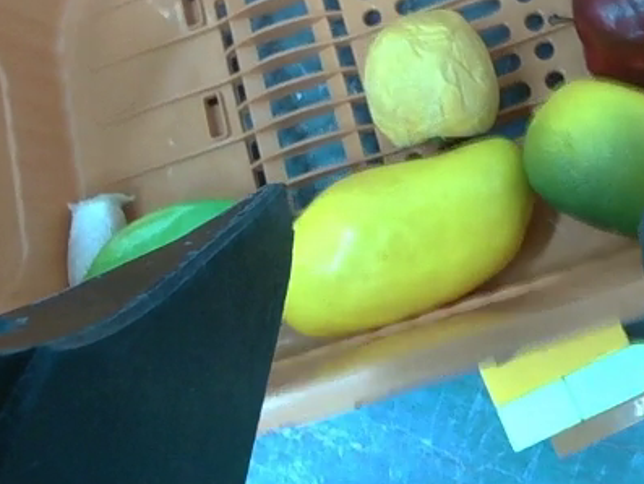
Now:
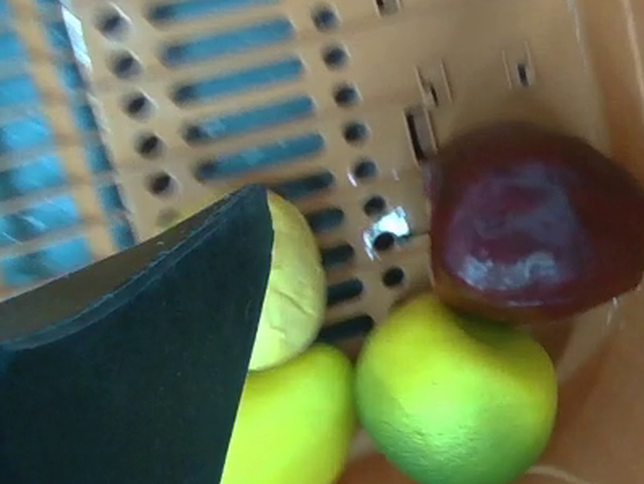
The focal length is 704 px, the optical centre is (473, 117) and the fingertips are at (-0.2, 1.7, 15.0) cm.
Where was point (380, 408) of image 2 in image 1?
[538, 145]
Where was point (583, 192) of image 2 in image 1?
out of view
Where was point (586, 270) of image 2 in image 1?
out of view
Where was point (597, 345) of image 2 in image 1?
out of view
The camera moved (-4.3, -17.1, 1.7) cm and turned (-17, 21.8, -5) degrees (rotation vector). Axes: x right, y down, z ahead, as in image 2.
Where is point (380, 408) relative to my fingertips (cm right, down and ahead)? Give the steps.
Match in image 1: (538, 145)
Lens distortion: small
Without the rotation = (538, 145) rotated by (17, -21.8, 5) degrees = (267, -80)
Parallax in y = -80 - 408 = -488 px
Pixels from centre = -80 - 117 = -197 px
Depth = (focal length × move down - pixels from centre × move ahead) / parallax = (704 × (-17.1) - (-197) × 1.7) / (-488) = (-12038.4 - (-334.9)) / (-488) = -11703.5 / (-488) = 24.0 cm
Right of the camera = (x - centre x) × depth / focal length = (380 - 473) × 24.0 / 704 = -3.2 cm
Down from the camera = (y - centre y) × depth / focal length = (408 - 117) × 24.0 / 704 = 9.9 cm
Offset = (right, down, depth) - fingertips = (-3.2, 9.9, 24.0) - (-0.2, 1.7, 15.0) = (-3.0, 8.2, 9.0) cm
If I closed now, would that point be between the fingertips? no
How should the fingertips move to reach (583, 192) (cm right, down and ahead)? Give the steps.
Match in image 1: out of view, so can't triangulate
Estimated depth ≈ 24.2 cm
Right of the camera = (x - centre x) × depth / focal length = (583 - 473) × 24.2 / 704 = 3.8 cm
Down from the camera = (y - centre y) × depth / focal length = (192 - 117) × 24.2 / 704 = 2.6 cm
Offset = (right, down, depth) - fingertips = (3.8, 2.6, 24.2) - (-0.2, 1.7, 15.0) = (4.0, 0.9, 9.2) cm
If I closed now, would that point be between the fingertips? no
